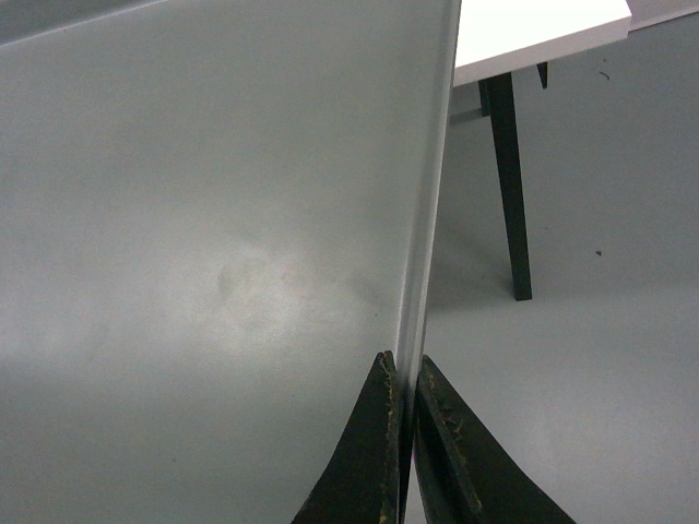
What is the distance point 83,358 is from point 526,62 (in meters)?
0.369

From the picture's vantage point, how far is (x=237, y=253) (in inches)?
5.17

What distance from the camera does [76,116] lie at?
17.9 cm

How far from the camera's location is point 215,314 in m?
0.127

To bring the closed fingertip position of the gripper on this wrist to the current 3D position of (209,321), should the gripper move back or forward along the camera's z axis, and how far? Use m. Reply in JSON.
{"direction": "forward", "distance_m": 0.026}

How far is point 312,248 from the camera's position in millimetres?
124

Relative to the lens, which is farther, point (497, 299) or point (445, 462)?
point (497, 299)

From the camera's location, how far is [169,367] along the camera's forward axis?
127 millimetres

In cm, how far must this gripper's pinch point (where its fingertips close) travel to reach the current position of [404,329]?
1.0

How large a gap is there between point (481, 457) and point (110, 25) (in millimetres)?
220

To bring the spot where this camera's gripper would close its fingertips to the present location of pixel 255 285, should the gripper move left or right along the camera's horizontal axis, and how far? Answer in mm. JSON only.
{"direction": "left", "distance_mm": 39}

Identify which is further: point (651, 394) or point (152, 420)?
point (651, 394)

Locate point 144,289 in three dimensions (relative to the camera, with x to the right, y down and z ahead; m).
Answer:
(-0.068, 0.006, 0.139)

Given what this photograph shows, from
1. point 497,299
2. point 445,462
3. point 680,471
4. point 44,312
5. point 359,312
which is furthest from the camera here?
point 497,299

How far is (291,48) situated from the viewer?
0.151 metres

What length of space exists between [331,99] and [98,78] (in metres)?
0.111

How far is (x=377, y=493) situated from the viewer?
0.062 metres

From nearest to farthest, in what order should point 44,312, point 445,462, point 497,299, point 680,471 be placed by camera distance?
point 445,462, point 44,312, point 680,471, point 497,299

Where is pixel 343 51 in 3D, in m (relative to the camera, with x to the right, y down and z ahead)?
(-0.005, -0.072, 0.143)

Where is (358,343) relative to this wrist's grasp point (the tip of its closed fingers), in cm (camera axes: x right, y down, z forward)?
(-0.9, -0.4, 1.0)

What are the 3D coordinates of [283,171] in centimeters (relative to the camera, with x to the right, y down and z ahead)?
(-2.3, -3.0, 13.5)

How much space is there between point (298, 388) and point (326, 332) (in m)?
0.016

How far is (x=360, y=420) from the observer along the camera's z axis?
76 millimetres

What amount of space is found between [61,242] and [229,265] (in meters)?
0.076

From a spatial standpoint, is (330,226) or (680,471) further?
(680,471)

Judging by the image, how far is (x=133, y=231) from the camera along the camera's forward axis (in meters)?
0.148

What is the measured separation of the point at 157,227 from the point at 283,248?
4.9 cm
